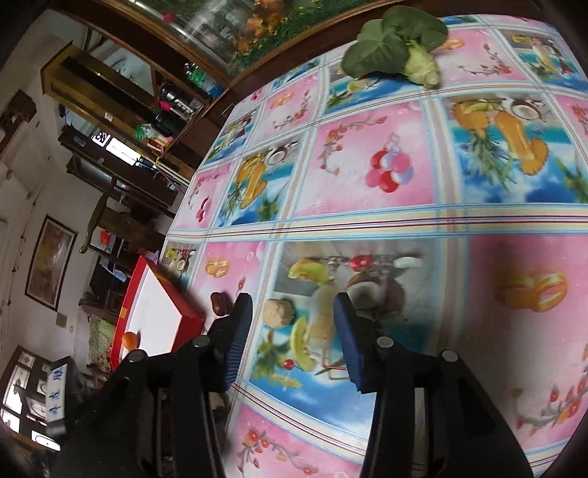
Input: Has the point at (215,132) got more than 600 millimeters of space between it and the camera?
A: Yes B: No
Output: A: Yes
Input: How far is it from the point at (435,76) over to the point at (265,179)?
A: 117 millimeters B: 228 millimeters C: 442 millimeters
Output: B: 228 millimeters
Input: camera to the point at (109,235) distance pls
A: 2831 millimeters B: 12144 millimeters C: 4600 millimeters D: 7474 millimeters
Output: A: 2831 millimeters
